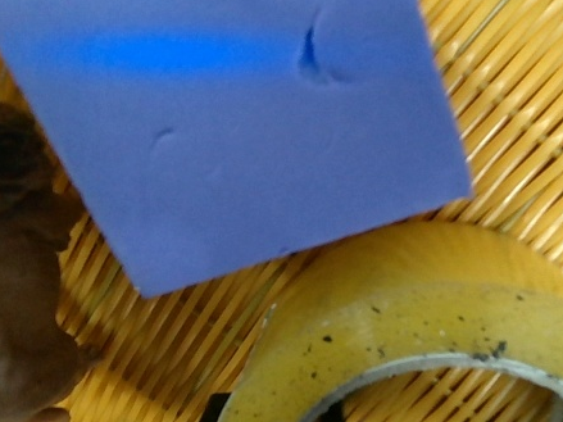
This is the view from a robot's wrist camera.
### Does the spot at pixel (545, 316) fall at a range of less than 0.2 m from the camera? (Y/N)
Y

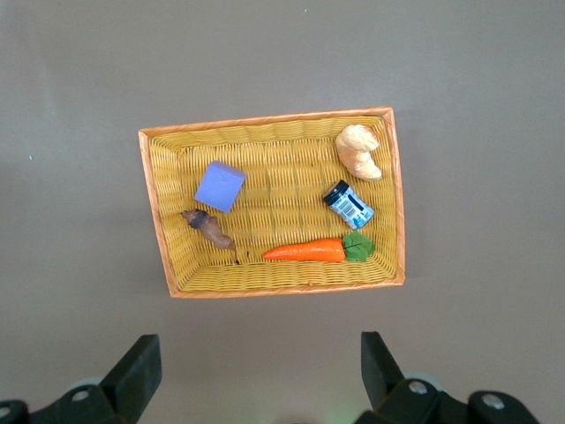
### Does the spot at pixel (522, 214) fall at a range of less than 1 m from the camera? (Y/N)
Y

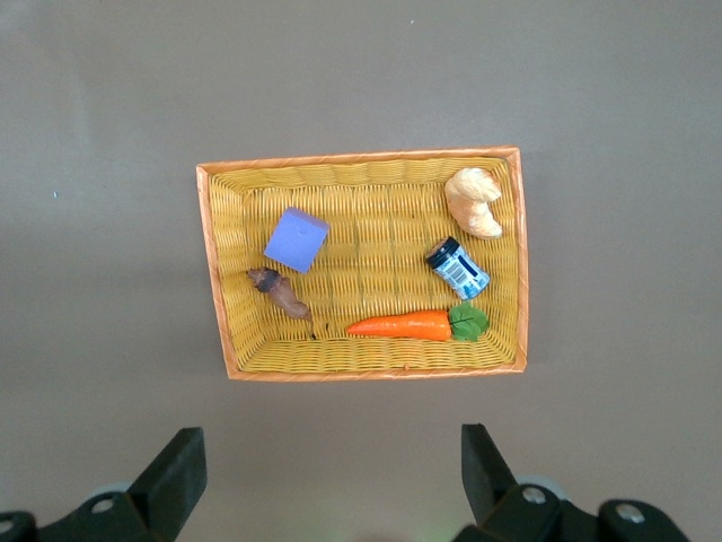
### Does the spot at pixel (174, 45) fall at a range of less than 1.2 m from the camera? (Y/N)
Y

